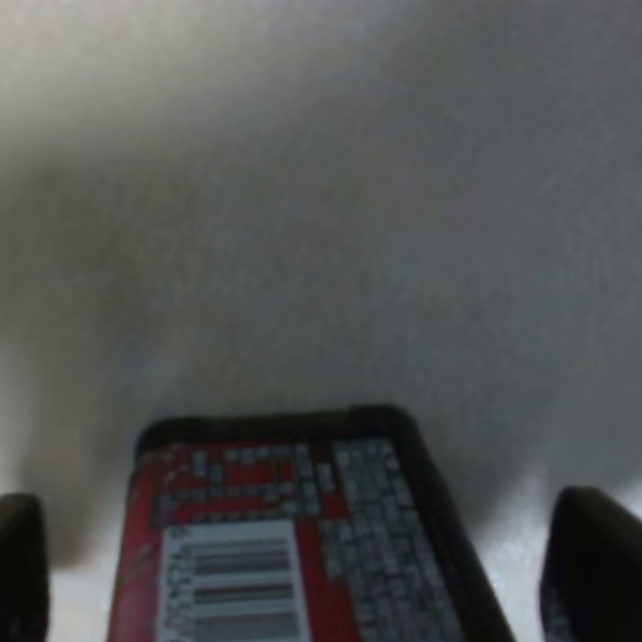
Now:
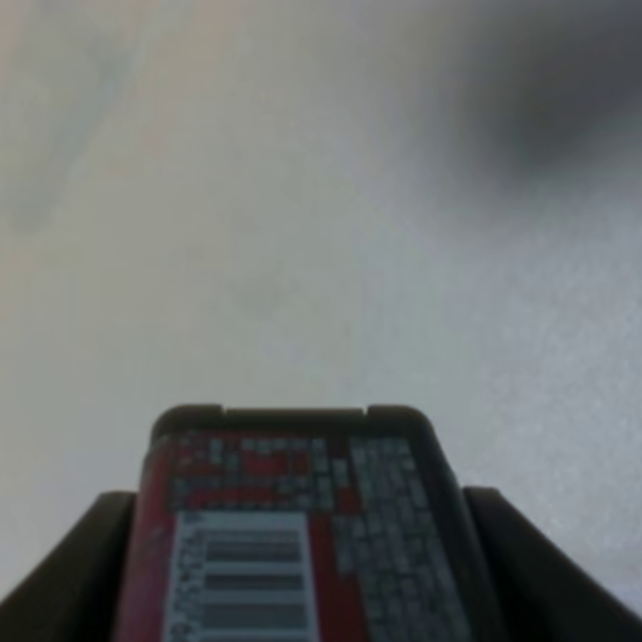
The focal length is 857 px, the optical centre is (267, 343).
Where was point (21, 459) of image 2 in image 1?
out of view
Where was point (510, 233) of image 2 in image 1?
[238, 114]
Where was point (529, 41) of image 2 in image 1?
out of view
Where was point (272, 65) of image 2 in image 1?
out of view
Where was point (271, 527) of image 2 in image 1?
moved
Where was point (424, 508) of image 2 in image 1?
on the gripper
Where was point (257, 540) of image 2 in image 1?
moved
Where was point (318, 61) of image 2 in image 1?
out of view
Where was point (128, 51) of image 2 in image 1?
out of view
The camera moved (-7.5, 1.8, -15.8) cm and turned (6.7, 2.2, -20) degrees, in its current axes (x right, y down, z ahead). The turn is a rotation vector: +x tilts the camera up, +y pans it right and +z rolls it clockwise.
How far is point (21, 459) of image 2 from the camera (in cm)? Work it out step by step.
Match in image 1: out of view, so can't triangulate
Depth ≈ 29.5 cm
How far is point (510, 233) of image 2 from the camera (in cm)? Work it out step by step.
Match in image 1: (238, 114)
Lens distortion: small
With the camera's turn undone = (238, 114) rotated by (-6.7, -2.2, 20) degrees = (268, 215)
Shift in x = 268 - 510 = -242 px
Pixels from centre = 268 - 267 = 1 px
Depth = (focal length × move right - pixels from centre × move ahead) / shift = (857 × (-7.5) - 1 × (-15.8)) / (-242) = (-6427.5 - (-15.8)) / (-242) = -6411.7 / (-242) = 26.5 cm
